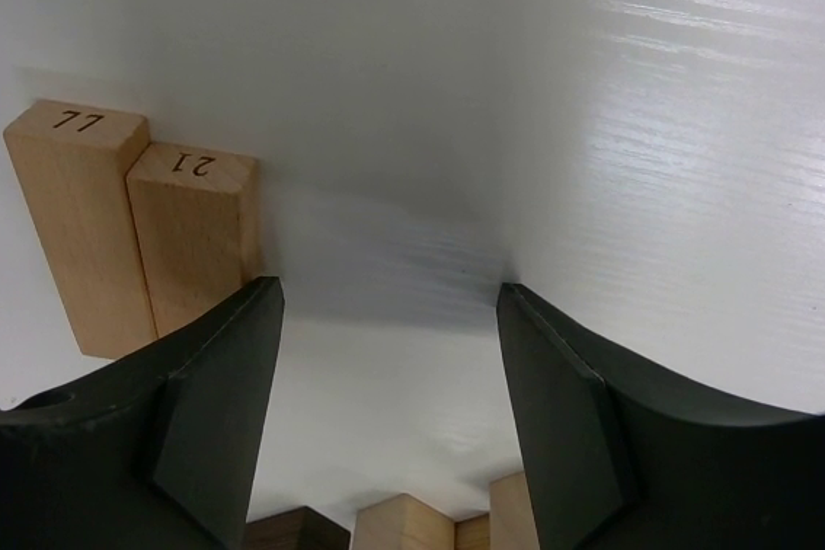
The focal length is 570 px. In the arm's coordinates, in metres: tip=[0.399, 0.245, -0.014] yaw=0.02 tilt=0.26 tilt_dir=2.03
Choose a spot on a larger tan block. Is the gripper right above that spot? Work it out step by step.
Larger tan block: pixel (73, 150)
Going straight down, the gripper lands at: (387, 281)
Gap right in the image ≈ -0.062 m
Gap up in the image ≈ 0.046 m
Image right, in the arm's axes = (cos(yaw), sin(yaw)) = (cos(0.02), sin(0.02)) = (1.000, 0.020)
Image up, in the arm's axes = (-sin(yaw), cos(yaw)) = (-0.020, 1.000)
Move = gap right × image right + gap up × image up = -0.062 × (1.000, 0.020) + 0.046 × (-0.020, 1.000) = (-0.063, 0.045) m
Target = tip + move = (0.399, 0.245) + (-0.063, 0.045) = (0.336, 0.290) m
Length of the move = √((-0.063)² + 0.045²) = 0.077 m
Lined up (within 0.02 m)? 0.077 ≥ 0.02, so no
